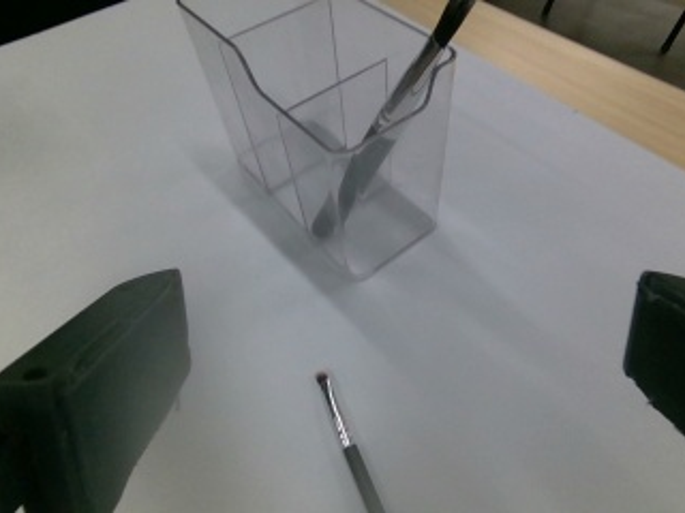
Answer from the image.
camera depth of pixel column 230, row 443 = 0.194 metres
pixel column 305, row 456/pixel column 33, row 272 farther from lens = Pixel column 33, row 272
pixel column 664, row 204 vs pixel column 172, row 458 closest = Pixel column 172, row 458
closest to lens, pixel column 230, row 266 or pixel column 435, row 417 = Pixel column 435, row 417
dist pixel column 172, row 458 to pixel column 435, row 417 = 0.109 metres
